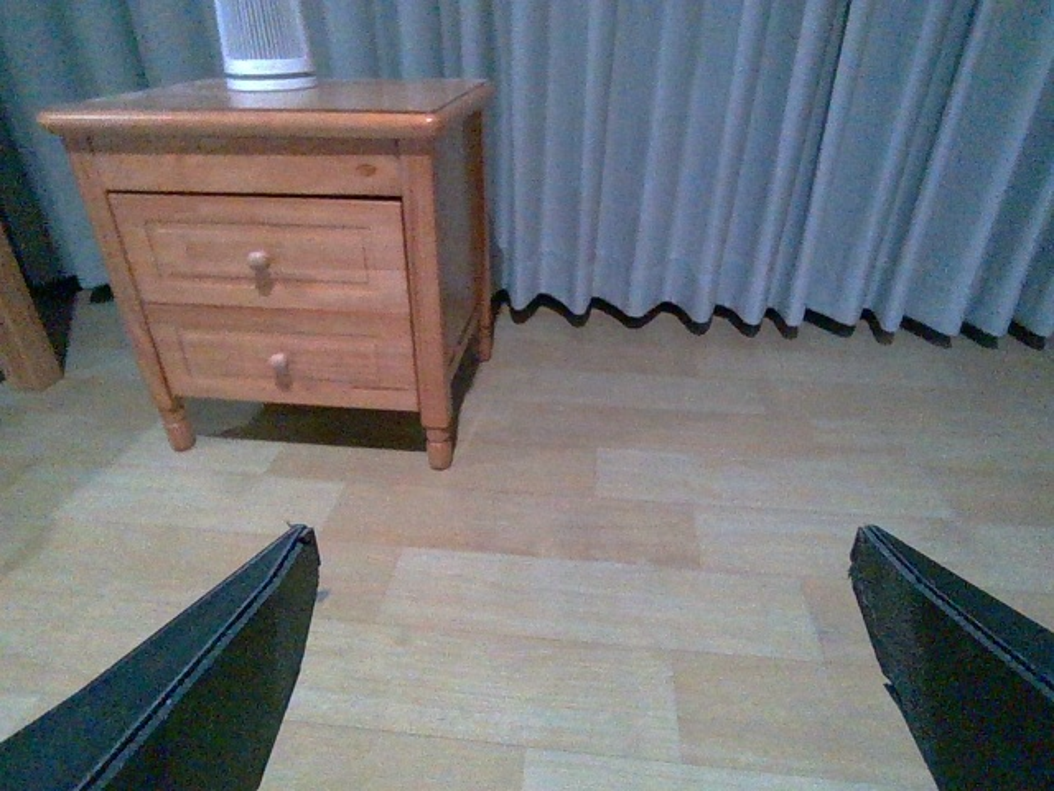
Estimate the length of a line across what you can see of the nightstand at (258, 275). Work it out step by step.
Actual span ≈ 52.4 cm
Endpoints: (111, 275), (488, 275)
Span in pixels = 488 - 111 = 377 px
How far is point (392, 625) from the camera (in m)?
0.74
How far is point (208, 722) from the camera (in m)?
0.07
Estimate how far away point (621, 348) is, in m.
1.31
